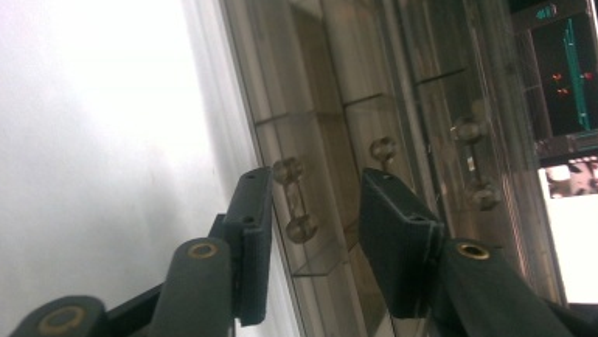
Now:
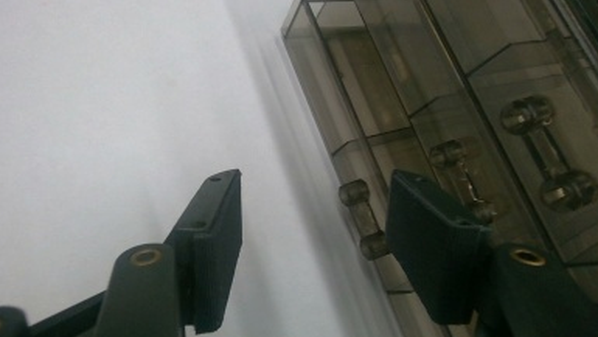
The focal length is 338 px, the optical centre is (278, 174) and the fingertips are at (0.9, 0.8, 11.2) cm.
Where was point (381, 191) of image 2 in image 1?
[311, 172]
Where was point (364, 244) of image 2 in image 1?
[294, 227]
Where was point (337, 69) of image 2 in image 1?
[259, 28]
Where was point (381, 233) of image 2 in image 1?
[308, 217]
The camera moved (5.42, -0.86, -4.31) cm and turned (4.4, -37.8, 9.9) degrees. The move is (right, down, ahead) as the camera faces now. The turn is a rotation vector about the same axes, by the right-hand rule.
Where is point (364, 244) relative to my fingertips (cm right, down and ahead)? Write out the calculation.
Match in image 1: (294, 227)
Lens distortion: small
With the camera's turn undone = (294, 227) rotated by (-4.4, 37.8, -9.9) degrees = (586, 248)
Shift in x = 586 - 364 = 222 px
Pixels from centre = 586 - 278 = 308 px
Depth = (focal length · move right - pixels from centre · move ahead) / shift = (338 · 5.42 - 308 · (-4.31)) / 222 = (1831.96 - (-1327.48)) / 222 = 3159.44 / 222 = 14.2 cm
Right of the camera = (x - centre x) · depth / focal length = (364 - 278) · 14.2 / 338 = 3.6 cm
Down from the camera = (y - centre y) · depth / focal length = (244 - 174) · 14.2 / 338 = 2.9 cm
From the fingertips = (right, down, depth) - fingertips = (3.6, 2.9, 14.2) - (0.9, 0.8, 11.2) = (2.7, 2.1, 3.0) cm
Between the fingers? no
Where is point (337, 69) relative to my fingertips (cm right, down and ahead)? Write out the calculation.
Match in image 1: (259, 28)
Lens distortion: small
With the camera's turn undone = (259, 28) rotated by (-4.4, 37.8, -9.9) degrees = (476, 20)
Shift in x = 476 - 337 = 139 px
Pixels from centre = 476 - 278 = 198 px
Depth = (focal length · move right - pixels from centre · move ahead) / shift = (338 · 5.42 - 198 · (-4.31)) / 139 = (1831.96 - (-853.38)) / 139 = 2685.34 / 139 = 19.3 cm
Right of the camera = (x - centre x) · depth / focal length = (337 - 278) · 19.3 / 338 = 3.4 cm
Down from the camera = (y - centre y) · depth / focal length = (69 - 174) · 19.3 / 338 = -6.0 cm
From the fingertips = (right, down, depth) - fingertips = (3.4, -6.0, 19.3) - (0.9, 0.8, 11.2) = (2.5, -6.8, 8.1) cm
Between the fingers? no
